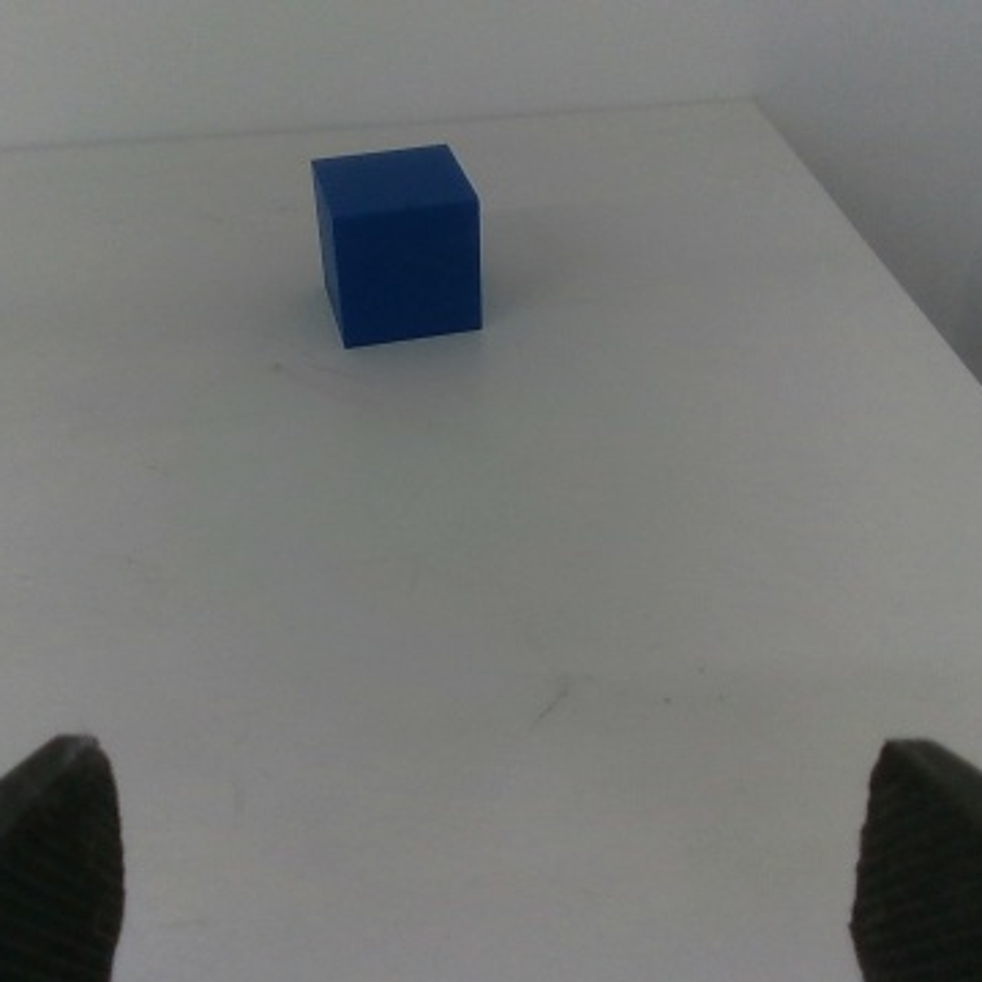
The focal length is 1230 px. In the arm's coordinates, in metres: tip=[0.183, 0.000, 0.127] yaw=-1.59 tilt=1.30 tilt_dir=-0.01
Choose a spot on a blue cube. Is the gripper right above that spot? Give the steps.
Blue cube: pixel (399, 244)
Going straight down, the gripper lands: below the picture
Error right in the picture ≈ -0.022 m
Error up in the picture ≈ 0.317 m
Picture right, in the arm's axes = (cos(yaw), sin(yaw)) = (cos(-1.59), sin(-1.59)) = (-0.019, -1.000)
Picture up, in the arm's axes = (-sin(yaw), cos(yaw)) = (1.000, -0.019)
Move = error right × picture right + error up × picture up = -0.022 × (-0.019, -1.000) + 0.317 × (1.000, -0.019) = (0.317, 0.016) m
Target = tip + move = (0.183, 0.000) + (0.317, 0.016) = (0.500, 0.016) m
Length of the move = √(0.317² + 0.016²) = 0.317 m
Lined up (within 0.02 m)? 0.317 ≥ 0.02, so no
